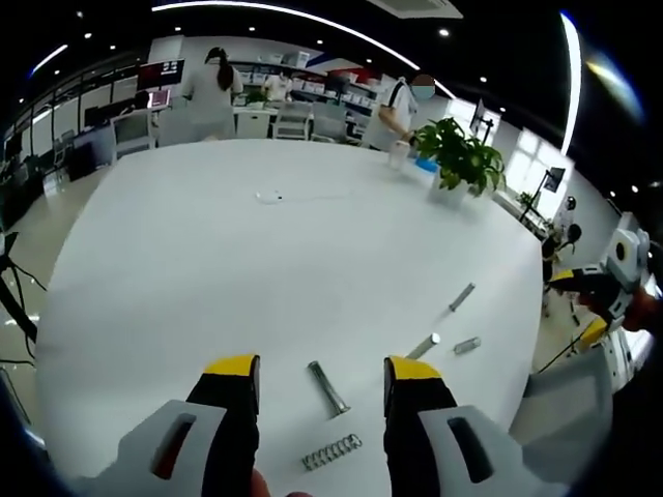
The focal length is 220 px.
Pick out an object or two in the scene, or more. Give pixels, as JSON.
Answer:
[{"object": "spring", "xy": [332, 451]}]

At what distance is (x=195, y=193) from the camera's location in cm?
40.0

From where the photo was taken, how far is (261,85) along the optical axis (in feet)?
12.203

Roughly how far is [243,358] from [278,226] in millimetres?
300

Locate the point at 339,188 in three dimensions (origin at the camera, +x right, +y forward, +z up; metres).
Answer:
(0.036, 0.568, 0.187)

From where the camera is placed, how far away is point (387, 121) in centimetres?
127.5

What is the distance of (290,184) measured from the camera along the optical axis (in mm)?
518

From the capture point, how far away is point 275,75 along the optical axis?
3688 mm

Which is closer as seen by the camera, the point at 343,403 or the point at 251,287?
the point at 343,403

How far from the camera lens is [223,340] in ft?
0.647

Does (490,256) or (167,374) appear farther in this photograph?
(490,256)

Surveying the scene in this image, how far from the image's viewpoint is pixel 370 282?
31.8cm

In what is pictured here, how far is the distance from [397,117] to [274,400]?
5.496 feet

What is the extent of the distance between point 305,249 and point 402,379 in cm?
27.7

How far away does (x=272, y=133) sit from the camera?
2.473m

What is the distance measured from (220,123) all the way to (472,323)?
52.76 inches

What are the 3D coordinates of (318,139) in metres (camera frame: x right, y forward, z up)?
(-0.068, 1.844, 1.120)

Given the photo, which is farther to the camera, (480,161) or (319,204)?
(480,161)
